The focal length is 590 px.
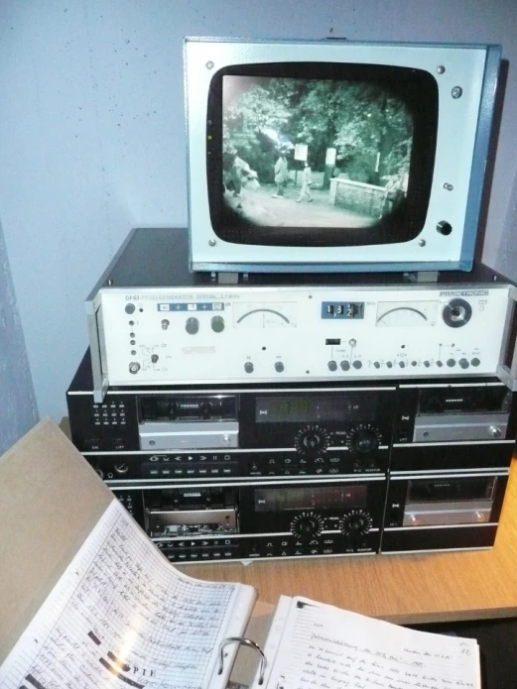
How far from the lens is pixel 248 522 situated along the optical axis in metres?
1.03

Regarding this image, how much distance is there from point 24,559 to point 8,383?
57cm

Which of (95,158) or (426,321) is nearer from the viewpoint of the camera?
(426,321)

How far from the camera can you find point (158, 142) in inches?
48.7

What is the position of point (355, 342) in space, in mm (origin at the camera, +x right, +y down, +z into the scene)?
(153, -3, 930)

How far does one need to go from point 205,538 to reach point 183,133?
80cm

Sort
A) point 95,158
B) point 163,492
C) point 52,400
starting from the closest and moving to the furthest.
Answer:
point 163,492, point 95,158, point 52,400

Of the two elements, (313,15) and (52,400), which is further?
(52,400)

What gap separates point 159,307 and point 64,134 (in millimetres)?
554

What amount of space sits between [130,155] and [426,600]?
40.2 inches

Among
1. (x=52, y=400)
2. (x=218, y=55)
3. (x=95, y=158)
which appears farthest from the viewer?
(x=52, y=400)

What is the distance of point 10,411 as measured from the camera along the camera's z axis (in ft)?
4.15

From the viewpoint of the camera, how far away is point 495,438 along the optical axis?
3.25 ft

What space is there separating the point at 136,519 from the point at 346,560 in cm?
38

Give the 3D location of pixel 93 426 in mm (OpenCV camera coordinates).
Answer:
(-262, 131, 948)

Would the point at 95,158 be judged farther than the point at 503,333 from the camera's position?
Yes

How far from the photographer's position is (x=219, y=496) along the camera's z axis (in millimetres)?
1027

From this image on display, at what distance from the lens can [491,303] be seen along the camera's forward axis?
0.92 m

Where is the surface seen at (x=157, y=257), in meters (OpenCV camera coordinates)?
(-0.18, -0.16, 1.06)

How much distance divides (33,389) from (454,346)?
0.99 meters

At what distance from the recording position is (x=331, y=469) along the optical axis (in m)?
1.00

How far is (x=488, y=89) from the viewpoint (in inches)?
33.7

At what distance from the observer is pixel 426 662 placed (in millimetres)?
830
